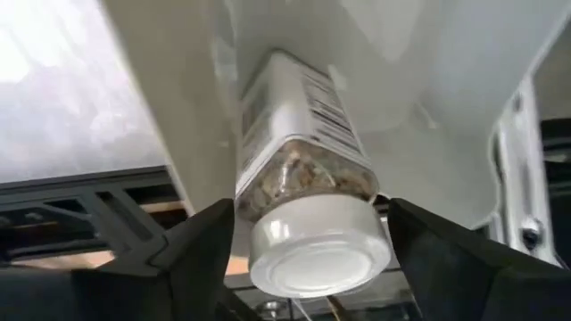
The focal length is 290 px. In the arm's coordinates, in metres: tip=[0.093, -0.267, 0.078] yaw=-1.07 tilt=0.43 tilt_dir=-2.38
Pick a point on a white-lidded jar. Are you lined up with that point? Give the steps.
White-lidded jar: pixel (308, 192)
Going straight down, the gripper lands at: (314, 213)
Error right in the picture ≈ -0.004 m
Error up in the picture ≈ 0.018 m
Picture right, in the arm's axes = (cos(yaw), sin(yaw)) = (cos(-1.07), sin(-1.07)) = (0.480, -0.877)
Picture up, in the arm's axes = (-sin(yaw), cos(yaw)) = (0.877, 0.480)
Move = error right × picture right + error up × picture up = -0.004 × (0.480, -0.877) + 0.018 × (0.877, 0.480) = (0.014, 0.012) m
Target = tip + move = (0.093, -0.267) + (0.014, 0.012) = (0.107, -0.255) m
Length of the move = √(0.014² + 0.012²) = 0.018 m
Lined up (within 0.02 m)? 0.018 < 0.02, so yes
